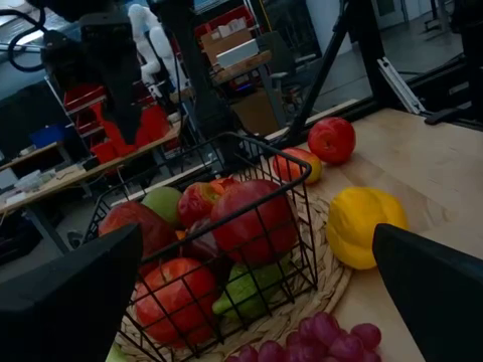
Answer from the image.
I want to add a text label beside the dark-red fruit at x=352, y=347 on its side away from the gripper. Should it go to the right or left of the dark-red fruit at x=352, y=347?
right
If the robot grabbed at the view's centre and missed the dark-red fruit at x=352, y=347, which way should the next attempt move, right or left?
right
